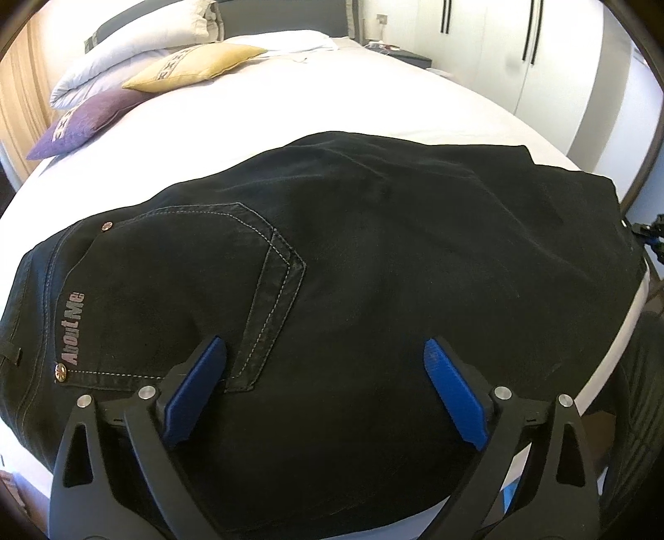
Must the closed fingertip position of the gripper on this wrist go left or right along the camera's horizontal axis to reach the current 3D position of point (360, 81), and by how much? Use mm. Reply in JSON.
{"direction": "right", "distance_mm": 97}

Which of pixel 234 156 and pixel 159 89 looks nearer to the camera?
pixel 234 156

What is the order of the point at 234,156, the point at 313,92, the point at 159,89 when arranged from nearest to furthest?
the point at 234,156 < the point at 313,92 < the point at 159,89

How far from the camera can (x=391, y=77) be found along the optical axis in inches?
23.45

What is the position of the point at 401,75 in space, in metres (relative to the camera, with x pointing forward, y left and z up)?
(0.624, -0.249, 0.626)

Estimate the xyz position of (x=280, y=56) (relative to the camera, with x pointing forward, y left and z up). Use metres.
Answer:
(0.956, 0.224, 1.087)

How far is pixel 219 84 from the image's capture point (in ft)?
2.023

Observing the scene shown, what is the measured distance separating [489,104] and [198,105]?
2.608 feet

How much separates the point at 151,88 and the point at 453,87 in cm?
111.8

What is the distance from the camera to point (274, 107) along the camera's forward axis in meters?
0.421

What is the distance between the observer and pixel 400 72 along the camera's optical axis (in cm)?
66.7

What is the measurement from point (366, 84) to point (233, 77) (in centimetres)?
49.3

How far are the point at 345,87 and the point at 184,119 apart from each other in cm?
38.4

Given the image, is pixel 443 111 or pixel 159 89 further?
pixel 159 89

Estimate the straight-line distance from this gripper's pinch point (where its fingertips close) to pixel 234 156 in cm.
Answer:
28.6

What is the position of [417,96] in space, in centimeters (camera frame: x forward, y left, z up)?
(47.6, -22.0, 41.0)

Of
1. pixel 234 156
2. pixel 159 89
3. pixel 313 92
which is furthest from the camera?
pixel 159 89

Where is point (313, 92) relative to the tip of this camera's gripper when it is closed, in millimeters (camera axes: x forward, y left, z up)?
(345, 25, 433)

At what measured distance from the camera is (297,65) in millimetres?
730

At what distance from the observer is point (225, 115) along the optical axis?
1.371 ft

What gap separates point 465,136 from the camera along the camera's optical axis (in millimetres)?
352

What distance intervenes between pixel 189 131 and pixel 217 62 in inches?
22.45

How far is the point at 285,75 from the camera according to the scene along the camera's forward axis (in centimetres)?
61.5

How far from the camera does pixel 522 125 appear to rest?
43.5 centimetres

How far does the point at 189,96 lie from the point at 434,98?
0.699 meters
